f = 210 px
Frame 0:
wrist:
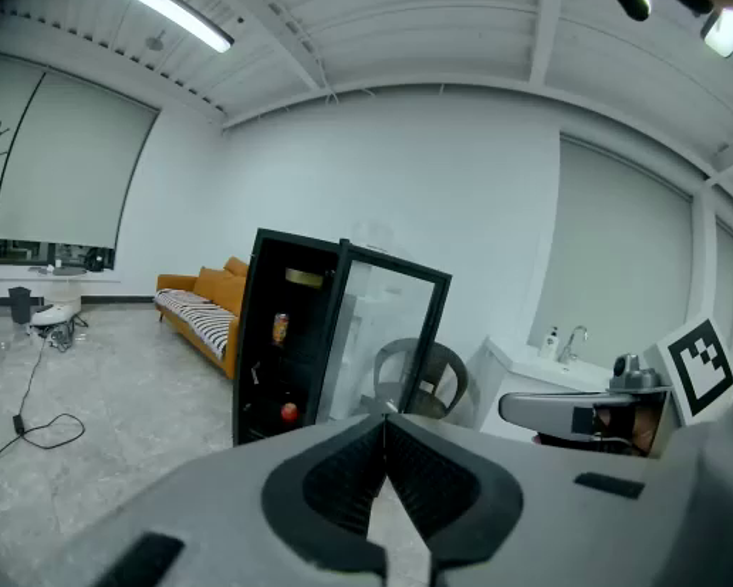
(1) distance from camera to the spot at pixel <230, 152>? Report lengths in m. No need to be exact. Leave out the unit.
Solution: 2.3
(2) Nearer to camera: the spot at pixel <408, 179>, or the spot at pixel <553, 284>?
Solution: spot at pixel <553, 284>
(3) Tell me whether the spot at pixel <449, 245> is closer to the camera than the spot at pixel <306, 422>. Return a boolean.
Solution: false
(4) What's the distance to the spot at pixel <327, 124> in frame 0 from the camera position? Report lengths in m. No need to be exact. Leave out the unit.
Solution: 1.7
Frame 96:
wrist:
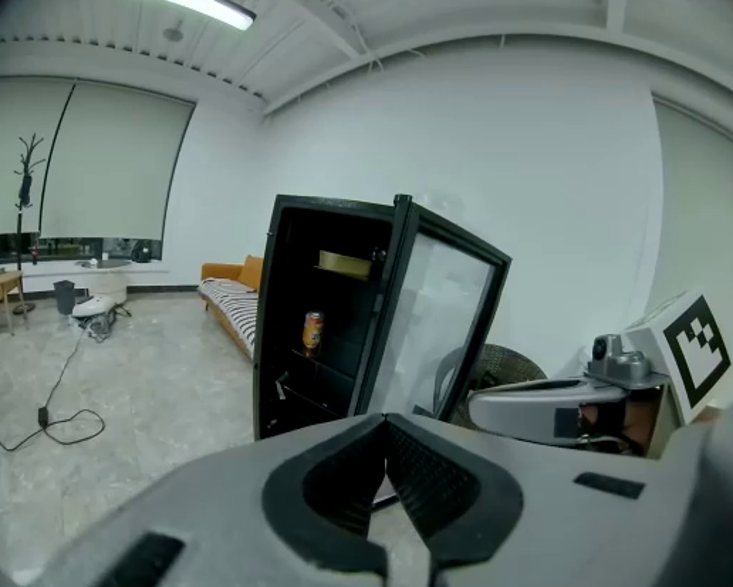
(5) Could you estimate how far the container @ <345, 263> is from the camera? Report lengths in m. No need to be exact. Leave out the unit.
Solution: 0.6
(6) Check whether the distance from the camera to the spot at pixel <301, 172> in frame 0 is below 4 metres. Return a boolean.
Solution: true
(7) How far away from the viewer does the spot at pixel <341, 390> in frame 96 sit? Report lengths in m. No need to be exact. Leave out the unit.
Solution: 0.8
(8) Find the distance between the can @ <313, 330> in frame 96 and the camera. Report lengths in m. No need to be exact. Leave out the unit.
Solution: 0.7
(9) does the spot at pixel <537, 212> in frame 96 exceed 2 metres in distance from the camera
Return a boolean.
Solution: false
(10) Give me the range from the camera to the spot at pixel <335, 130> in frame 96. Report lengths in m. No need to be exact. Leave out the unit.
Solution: 1.6
